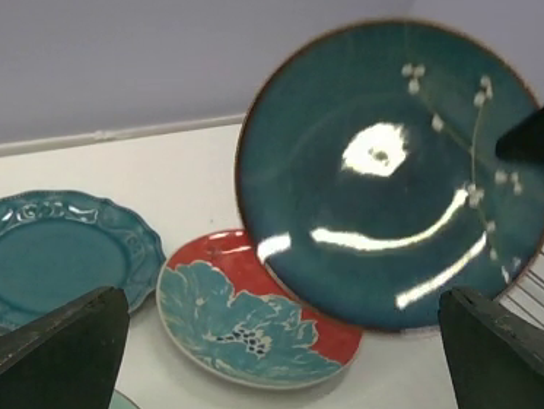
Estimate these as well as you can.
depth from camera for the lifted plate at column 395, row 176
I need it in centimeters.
39.4cm.
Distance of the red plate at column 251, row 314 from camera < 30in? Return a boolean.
True
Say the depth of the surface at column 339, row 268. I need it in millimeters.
370mm.
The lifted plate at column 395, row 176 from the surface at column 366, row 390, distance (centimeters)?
24.7cm.
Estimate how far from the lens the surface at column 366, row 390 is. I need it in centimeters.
54.0cm.
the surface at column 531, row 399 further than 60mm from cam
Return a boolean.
True
